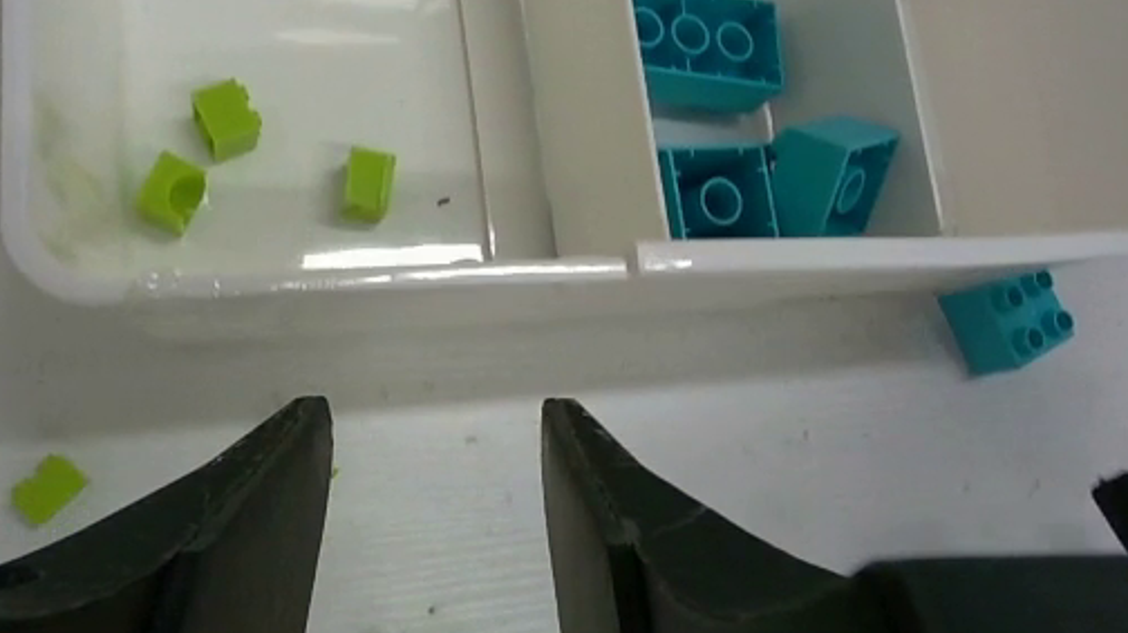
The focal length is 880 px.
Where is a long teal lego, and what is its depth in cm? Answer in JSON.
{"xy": [1006, 320], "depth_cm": 30.1}
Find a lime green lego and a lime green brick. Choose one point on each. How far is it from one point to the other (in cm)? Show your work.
Lime green lego: pixel (224, 117), depth ≈ 23.5 cm
Lime green brick: pixel (370, 168), depth ≈ 24.6 cm
Offset across the image ≈ 4.0 cm
Depth offset = 24.6 − 23.5 = 1.1 cm
Straight-line distance = √(offset across the image² + depth offset²) = √(4.0² + 1.1²) = 4.1 cm
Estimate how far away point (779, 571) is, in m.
0.075
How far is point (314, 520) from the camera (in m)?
0.133
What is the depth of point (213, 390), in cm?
23.7
